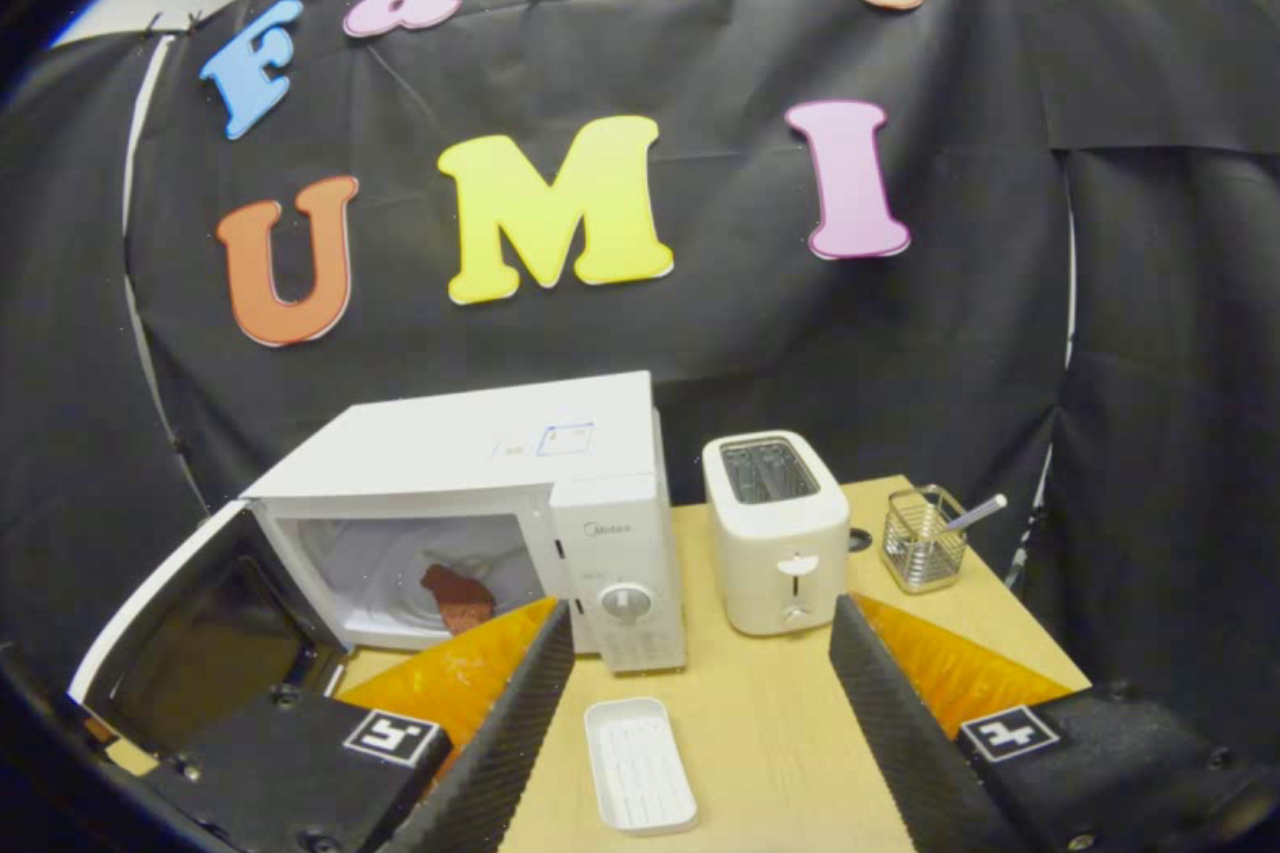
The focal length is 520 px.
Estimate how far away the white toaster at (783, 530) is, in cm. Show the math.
Physical size ~ 12.1 cm
Edge pixels: (717, 540), (848, 522)
Size in pixels = sqrt((848 - 717)**2 + (540 - 522)**2) = 132 px
Depth = focal length * physical size / size in pixels = 520 * 12.1 / 132 = 47.7 cm
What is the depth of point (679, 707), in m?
0.401
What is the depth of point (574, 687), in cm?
42.9
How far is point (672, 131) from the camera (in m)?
0.718
